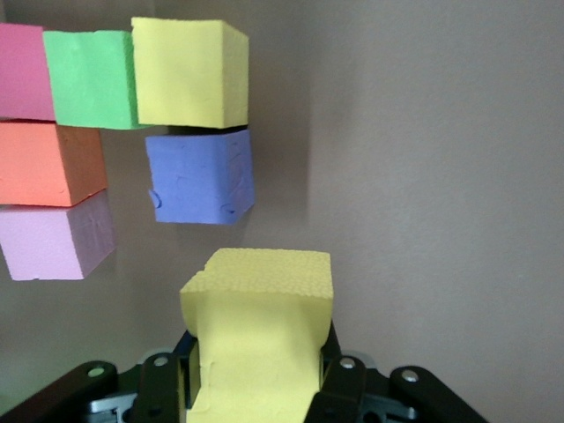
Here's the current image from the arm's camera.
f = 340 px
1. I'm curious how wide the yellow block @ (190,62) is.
7.8 centimeters
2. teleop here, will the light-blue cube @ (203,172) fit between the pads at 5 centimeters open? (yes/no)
No
